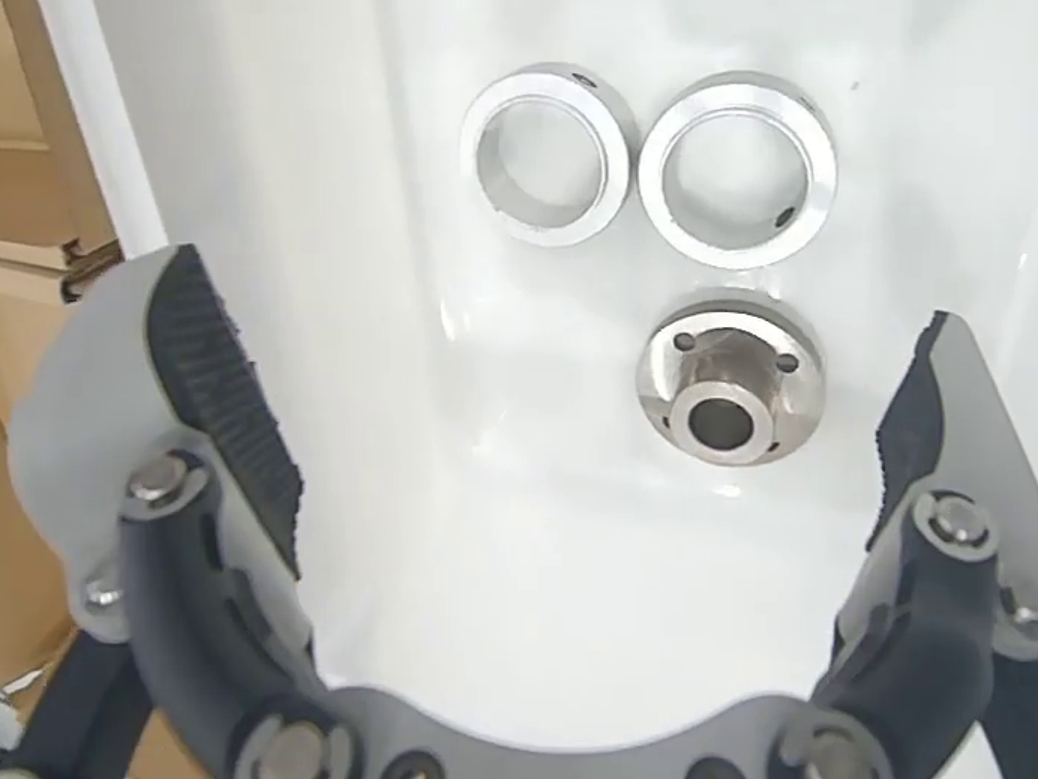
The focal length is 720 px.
Question: How wide does the flanged metal hub seen at (734, 394) measure, in inches? Format: JSON
Answer: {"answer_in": 2.2}

Question: Where along the depth axis is the flanged metal hub seen at (734, 394), counting from the camera, in inches? Format: JSON
Answer: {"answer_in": 7.8}

